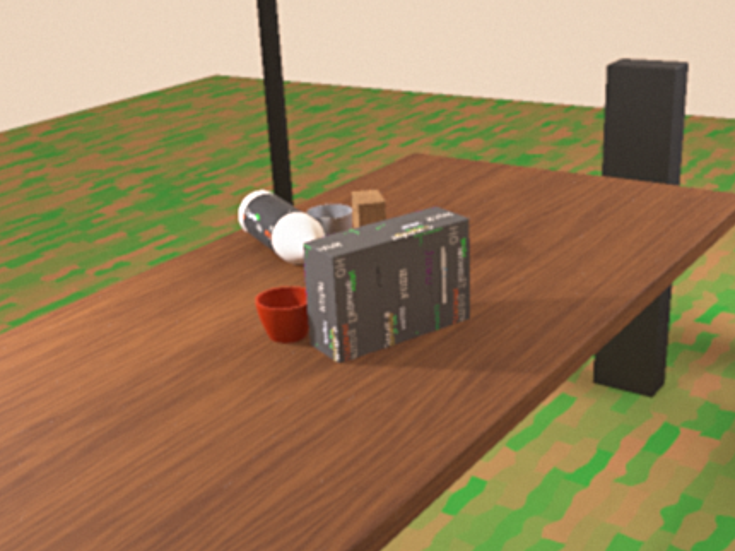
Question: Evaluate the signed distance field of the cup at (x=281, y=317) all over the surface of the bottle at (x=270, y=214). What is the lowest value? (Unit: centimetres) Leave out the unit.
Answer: 13.7

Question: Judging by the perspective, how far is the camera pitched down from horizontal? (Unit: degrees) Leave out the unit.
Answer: 22

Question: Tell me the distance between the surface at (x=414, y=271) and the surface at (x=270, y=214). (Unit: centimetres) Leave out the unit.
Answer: 35.0

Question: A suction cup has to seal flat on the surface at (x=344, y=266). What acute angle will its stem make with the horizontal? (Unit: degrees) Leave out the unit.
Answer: 0

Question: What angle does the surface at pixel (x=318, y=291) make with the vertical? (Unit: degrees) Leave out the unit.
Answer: 0

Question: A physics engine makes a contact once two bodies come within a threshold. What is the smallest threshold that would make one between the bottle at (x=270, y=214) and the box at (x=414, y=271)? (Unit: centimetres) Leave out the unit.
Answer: 16.5

